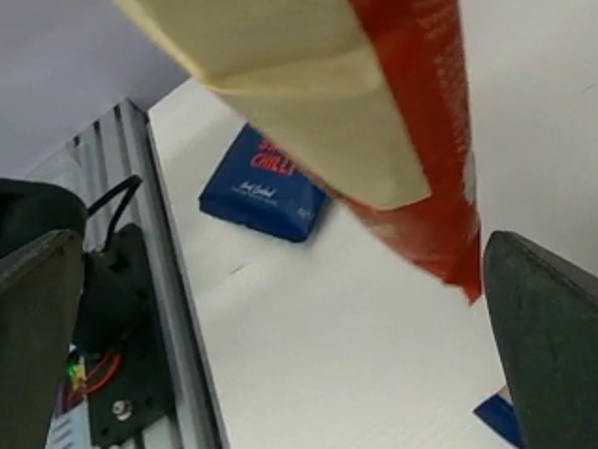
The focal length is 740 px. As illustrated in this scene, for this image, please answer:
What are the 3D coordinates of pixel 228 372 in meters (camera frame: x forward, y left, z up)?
(0.511, 0.048, -0.100)

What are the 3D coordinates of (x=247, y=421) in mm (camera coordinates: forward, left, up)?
(481, 33, -125)

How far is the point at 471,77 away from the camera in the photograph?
0.541 metres

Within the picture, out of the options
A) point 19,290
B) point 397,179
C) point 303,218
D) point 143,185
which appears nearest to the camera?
point 19,290

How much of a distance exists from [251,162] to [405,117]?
0.422m

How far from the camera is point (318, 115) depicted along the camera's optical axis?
17.7 centimetres

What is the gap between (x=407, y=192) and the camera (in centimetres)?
20.1

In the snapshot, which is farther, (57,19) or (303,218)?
(57,19)

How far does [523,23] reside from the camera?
54.1cm

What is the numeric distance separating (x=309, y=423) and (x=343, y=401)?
0.025m

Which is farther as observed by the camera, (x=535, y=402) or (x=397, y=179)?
(x=397, y=179)

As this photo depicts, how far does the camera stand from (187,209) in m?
0.641

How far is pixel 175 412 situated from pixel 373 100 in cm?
39.6

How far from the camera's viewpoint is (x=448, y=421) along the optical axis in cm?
40.9

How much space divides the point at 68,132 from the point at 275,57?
0.705 m

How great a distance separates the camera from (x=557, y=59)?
0.504 meters

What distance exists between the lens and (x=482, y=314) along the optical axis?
43.2 centimetres

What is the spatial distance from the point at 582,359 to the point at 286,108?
96mm

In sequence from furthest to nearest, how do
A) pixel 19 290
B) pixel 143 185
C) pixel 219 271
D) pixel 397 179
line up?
pixel 143 185 > pixel 219 271 > pixel 397 179 > pixel 19 290

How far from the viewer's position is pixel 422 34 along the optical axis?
16.2 cm

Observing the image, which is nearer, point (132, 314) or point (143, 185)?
point (132, 314)

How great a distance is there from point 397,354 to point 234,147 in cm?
25.0

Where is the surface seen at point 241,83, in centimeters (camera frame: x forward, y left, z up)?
(17.2, 1.4, 3.3)
